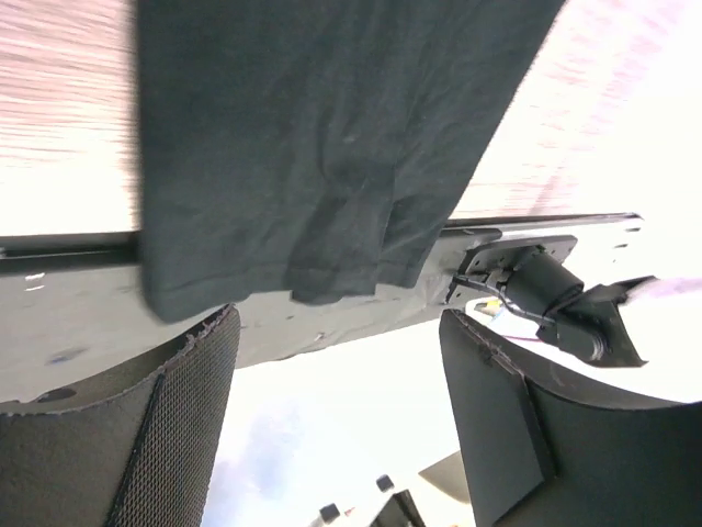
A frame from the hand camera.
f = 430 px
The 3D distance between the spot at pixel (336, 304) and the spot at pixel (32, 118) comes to twenty-two centimetres.
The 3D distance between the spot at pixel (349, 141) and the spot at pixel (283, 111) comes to four centimetres.
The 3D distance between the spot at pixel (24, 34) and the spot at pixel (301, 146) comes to twelve centimetres.
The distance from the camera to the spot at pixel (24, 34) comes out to fourteen centimetres.
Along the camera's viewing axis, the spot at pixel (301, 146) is twenty-two centimetres out.
